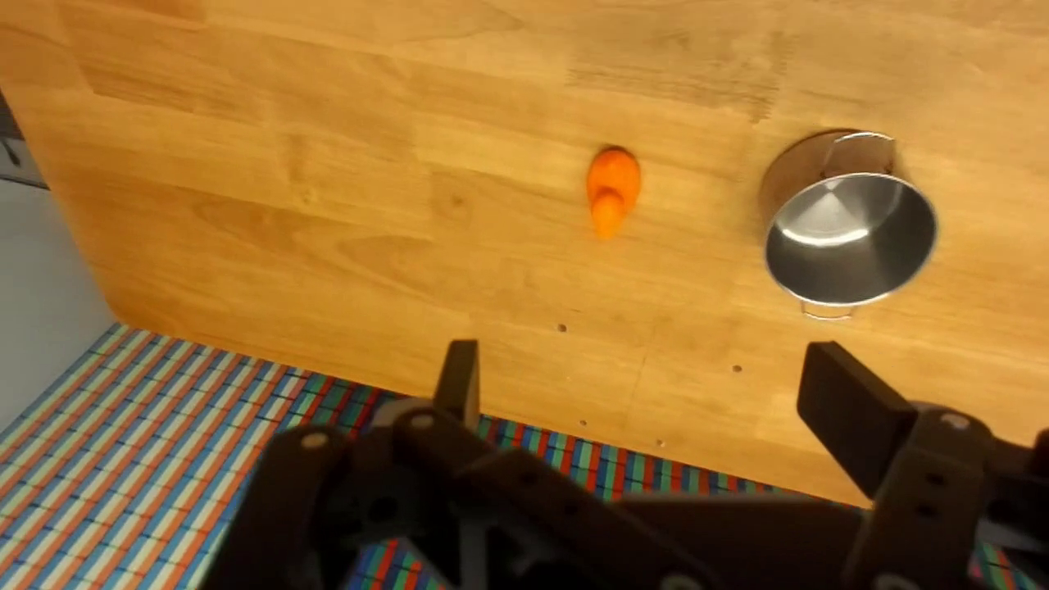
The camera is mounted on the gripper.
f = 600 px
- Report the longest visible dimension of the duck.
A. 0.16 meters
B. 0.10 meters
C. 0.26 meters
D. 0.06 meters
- D.
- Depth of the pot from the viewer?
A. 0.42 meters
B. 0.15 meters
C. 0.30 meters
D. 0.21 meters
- A.
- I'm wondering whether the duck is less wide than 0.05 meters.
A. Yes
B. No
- A.
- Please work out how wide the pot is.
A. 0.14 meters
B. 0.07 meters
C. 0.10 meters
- C.
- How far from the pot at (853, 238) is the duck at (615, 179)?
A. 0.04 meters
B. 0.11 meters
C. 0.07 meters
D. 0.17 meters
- D.
